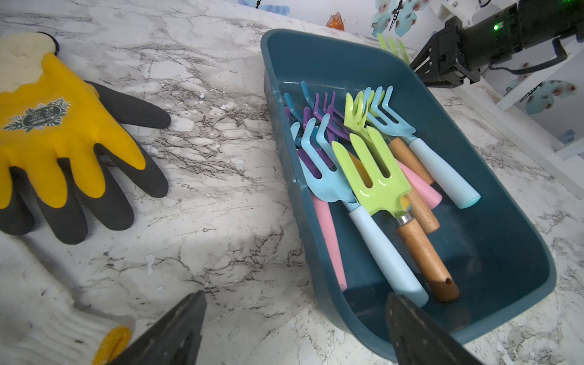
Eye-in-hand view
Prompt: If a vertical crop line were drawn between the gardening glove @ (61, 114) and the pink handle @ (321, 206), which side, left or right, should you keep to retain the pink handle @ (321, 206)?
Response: right

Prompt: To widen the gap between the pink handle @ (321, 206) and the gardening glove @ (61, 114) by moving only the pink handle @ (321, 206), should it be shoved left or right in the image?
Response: right

